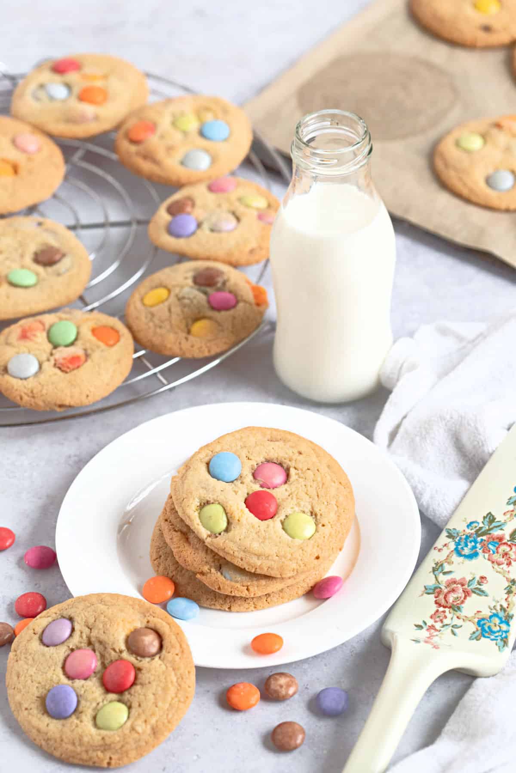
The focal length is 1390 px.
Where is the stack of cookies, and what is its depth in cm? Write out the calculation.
Pixel: (252, 519)
Edges: (158, 573), (340, 467)
Apparent span = sqrt((340 - 158)^2 + (573 - 467)^2) = 211 px
True span: about 9.5 cm
Distance from the camera = focal length * true span / apparent span = 1390 * 9.5 / 211 = 62.6 cm
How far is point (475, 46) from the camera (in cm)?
96.4
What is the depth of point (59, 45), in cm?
100.8
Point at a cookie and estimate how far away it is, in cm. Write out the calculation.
Pixel: (92, 680)
Edges: (8, 696), (192, 662)
Apparent span = sqrt((192 - 8)^2 + (696 - 662)^2) = 187 px
True span: about 7.9 cm
Distance from the camera = focal length * true span / apparent span = 1390 * 7.9 / 187 = 58.7 cm
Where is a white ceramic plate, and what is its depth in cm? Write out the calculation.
Pixel: (145, 489)
Edges: (62, 505), (415, 557)
Apparent span = sqrt((415 - 62)^2 + (557 - 505)^2) = 357 px
True span: about 16.9 cm
Distance from the camera = focal length * true span / apparent span = 1390 * 16.9 / 357 = 65.8 cm
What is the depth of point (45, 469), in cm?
71.6
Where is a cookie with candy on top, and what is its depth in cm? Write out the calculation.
Pixel: (184, 139)
Edges: (115, 147), (252, 133)
Apparent span = sqrt((252 - 115)^2 + (147 - 133)^2) = 138 px
True span: about 8.5 cm
Distance from the camera = focal length * true span / apparent span = 1390 * 8.5 / 138 = 85.6 cm
